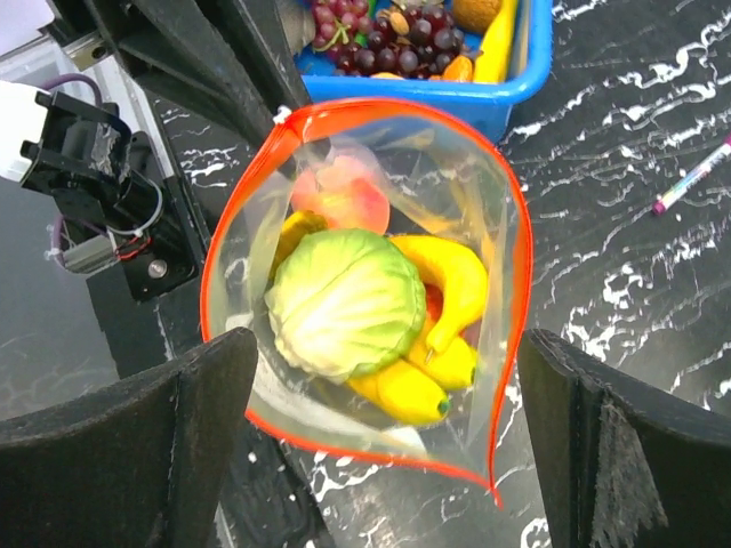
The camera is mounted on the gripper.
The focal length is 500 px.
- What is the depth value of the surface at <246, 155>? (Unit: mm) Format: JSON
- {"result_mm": 553}
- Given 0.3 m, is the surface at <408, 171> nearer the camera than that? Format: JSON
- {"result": true}
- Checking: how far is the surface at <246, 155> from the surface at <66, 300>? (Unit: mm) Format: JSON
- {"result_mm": 238}
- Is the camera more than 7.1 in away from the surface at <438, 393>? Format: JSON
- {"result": true}
